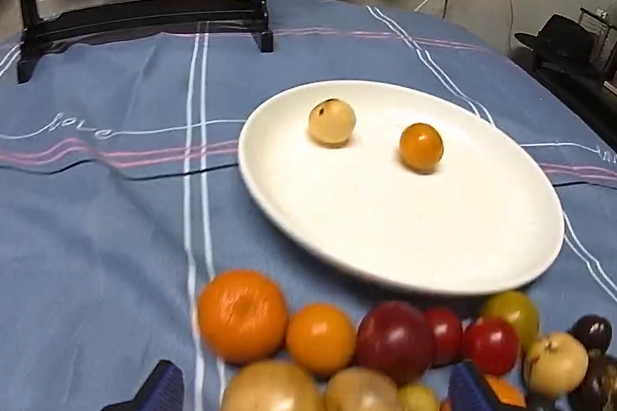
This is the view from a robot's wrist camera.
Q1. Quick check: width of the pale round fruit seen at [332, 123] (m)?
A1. 0.038 m or so.

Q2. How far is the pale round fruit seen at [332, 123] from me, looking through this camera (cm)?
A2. About 32.1 cm from the camera.

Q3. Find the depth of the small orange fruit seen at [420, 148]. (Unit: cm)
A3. Depth: 31.7 cm.

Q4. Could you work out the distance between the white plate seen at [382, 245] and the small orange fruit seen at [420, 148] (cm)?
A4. Looks like 10.0 cm.

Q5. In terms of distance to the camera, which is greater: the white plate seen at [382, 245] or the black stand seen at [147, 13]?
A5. My answer is the black stand.

